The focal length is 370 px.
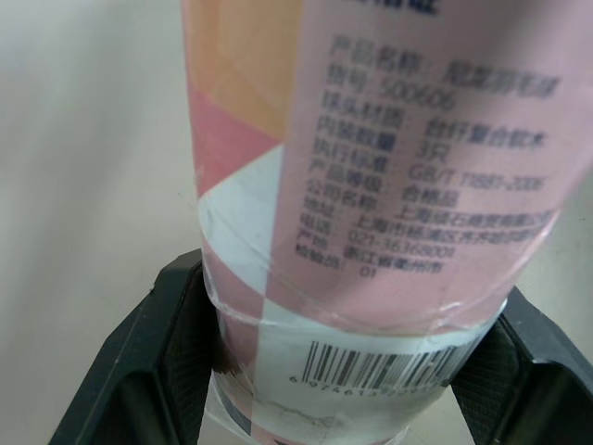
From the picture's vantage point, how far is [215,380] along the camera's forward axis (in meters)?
0.084

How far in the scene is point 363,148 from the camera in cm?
4.3

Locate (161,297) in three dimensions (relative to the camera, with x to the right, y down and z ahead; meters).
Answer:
(-0.025, 0.014, 0.066)

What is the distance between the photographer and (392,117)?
0.133ft

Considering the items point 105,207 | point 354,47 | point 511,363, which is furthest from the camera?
point 105,207

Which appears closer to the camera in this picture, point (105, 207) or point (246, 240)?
point (246, 240)

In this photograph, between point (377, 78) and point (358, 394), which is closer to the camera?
point (377, 78)

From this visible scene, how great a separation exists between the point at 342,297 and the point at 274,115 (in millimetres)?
26

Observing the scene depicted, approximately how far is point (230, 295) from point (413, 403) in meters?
0.039

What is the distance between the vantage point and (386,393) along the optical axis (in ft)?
0.201

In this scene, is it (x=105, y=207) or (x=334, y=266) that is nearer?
(x=334, y=266)

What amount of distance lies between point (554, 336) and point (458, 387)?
0.95 inches

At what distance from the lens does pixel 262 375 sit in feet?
0.207

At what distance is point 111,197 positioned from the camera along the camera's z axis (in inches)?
5.11

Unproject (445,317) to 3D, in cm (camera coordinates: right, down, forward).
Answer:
(2.2, 1.4, 5.4)

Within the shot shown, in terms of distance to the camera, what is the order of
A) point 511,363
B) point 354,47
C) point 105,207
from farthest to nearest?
point 105,207 > point 511,363 > point 354,47

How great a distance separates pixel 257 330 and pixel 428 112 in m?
0.040

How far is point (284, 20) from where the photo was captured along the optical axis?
0.129 feet

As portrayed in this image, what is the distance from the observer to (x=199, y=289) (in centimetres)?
7.2

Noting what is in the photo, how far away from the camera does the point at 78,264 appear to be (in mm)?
121

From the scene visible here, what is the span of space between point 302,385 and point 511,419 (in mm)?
37

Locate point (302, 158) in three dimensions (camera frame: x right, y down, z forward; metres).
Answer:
(0.000, -0.008, 0.046)
